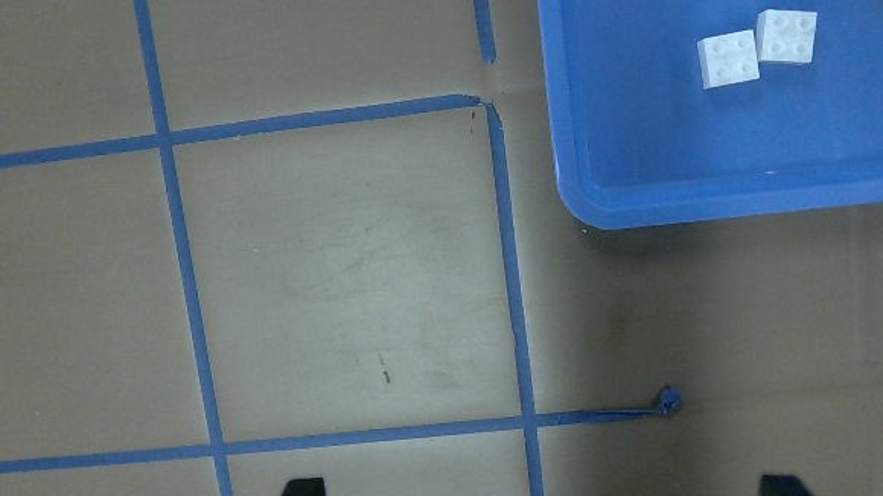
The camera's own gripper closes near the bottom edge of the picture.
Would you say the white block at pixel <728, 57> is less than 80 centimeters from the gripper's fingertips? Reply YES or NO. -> YES
